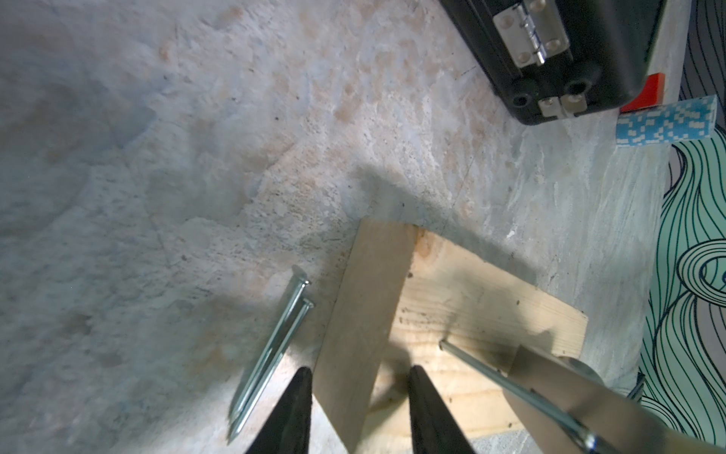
Operator: Quick one: depth of the surface at <121, 158>, in metres? Tell me briefly.
Robot: Maybe 0.076 m.
Operator: What depth does the camera see the surface at <480, 427> at, in metres? Tell me briefly.
Robot: Somewhere near 0.123 m.
Operator: Please report the distance between the lens and the surface at <182, 26>. In metres, please. Answer in a sentence.
Robot: The camera is 0.080 m from the surface at <182, 26>.
Operator: Tell me if the surface at <583, 227> is nearer to the camera than 0.17 m. True or false?
Robot: False.
Operator: How far from the surface at <583, 227> is the surface at <66, 187>, in metres? Tell me briefly.
Robot: Estimated: 0.381 m.
Operator: Camera distance of the surface at <601, 327>, in metres? Tell me briefly.
Robot: Around 0.345 m.
Operator: Check which of the surface at <358, 247> and the surface at <66, 187> is farther from the camera. Answer in a sentence.
Robot: The surface at <358, 247> is more distant.
Operator: What is the distance between the surface at <182, 26> and the surface at <358, 247>, measured point to point, in metres? Tell me briefly.
Robot: approx 0.095 m
